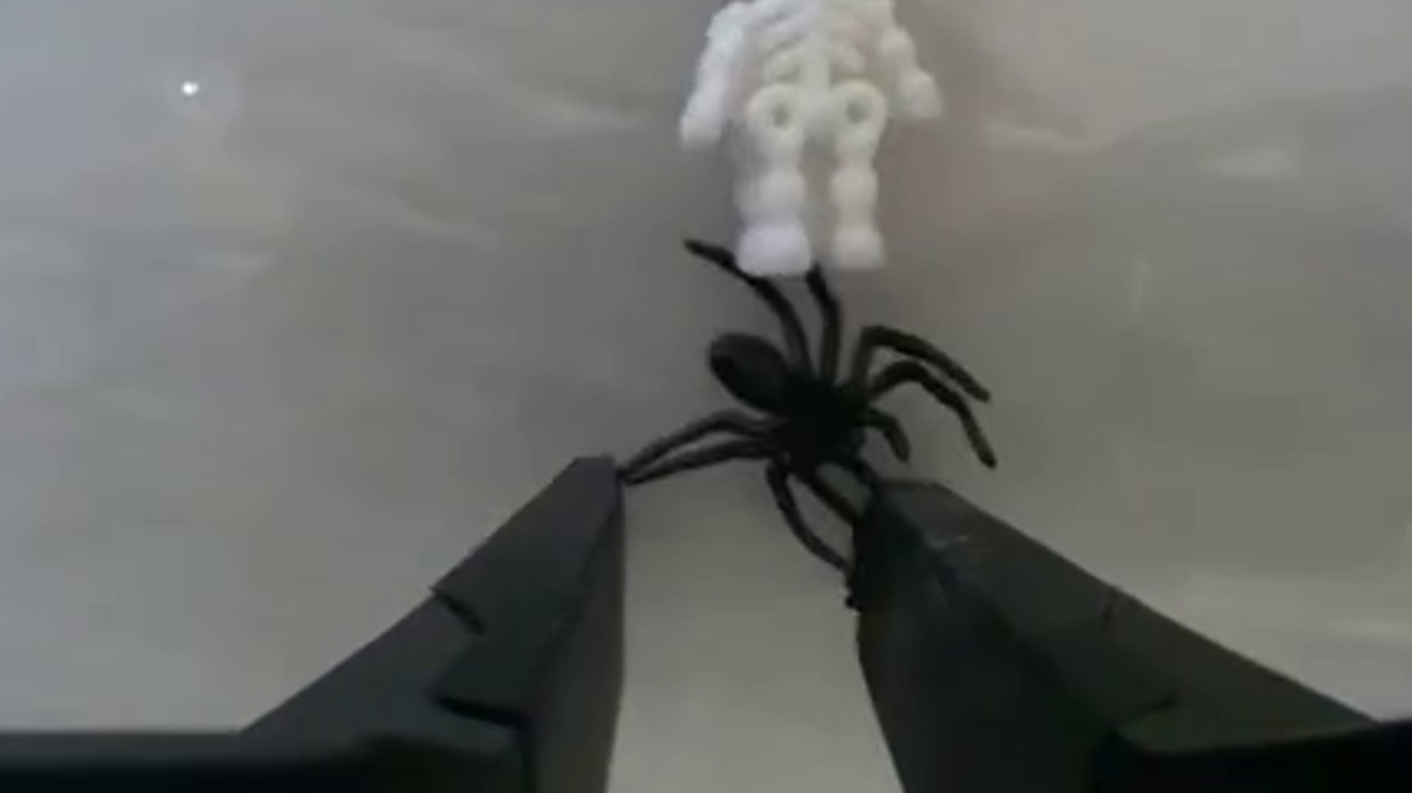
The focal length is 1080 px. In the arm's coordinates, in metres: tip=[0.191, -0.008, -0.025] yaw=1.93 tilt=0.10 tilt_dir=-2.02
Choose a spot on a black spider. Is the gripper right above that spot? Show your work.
Black spider: pixel (817, 409)
Where the gripper would land: (767, 520)
Gap right in the picture ≈ 0.003 m
Gap up in the picture ≈ 0.017 m
Picture right, in the arm's axes = (cos(yaw), sin(yaw)) = (cos(1.93), sin(1.93)) = (-0.352, 0.936)
Picture up, in the arm's axes = (-sin(yaw), cos(yaw)) = (-0.936, -0.352)
Move = gap right × picture right + gap up × picture up = 0.003 × (-0.352, 0.936) + 0.017 × (-0.936, -0.352) = (-0.017, -0.003) m
Goal = tip + move = (0.191, -0.008) + (-0.017, -0.003) = (0.174, -0.011) m
Length of the move = √((-0.017)² + (-0.003)²) = 0.017 m
Lined up (within 0.02 m)? 0.017 < 0.02, so yes
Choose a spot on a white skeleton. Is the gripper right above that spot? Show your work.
White skeleton: pixel (804, 51)
Where the gripper would land: (767, 520)
Gap right in the picture ≈ 0.001 m
Gap up in the picture ≈ 0.046 m
Picture right, in the arm's axes = (cos(yaw), sin(yaw)) = (cos(1.93), sin(1.93)) = (-0.352, 0.936)
Picture up, in the arm's axes = (-sin(yaw), cos(yaw)) = (-0.936, -0.352)
Move = gap right × picture right + gap up × picture up = 0.001 × (-0.352, 0.936) + 0.046 × (-0.936, -0.352) = (-0.043, -0.015) m
Goal = tip + move = (0.191, -0.008) + (-0.043, -0.015) = (0.148, -0.023) m
Length of the move = √((-0.043)² + (-0.015)²) = 0.046 m
Lined up (within 0.02 m)? 0.046 ≥ 0.02, so no
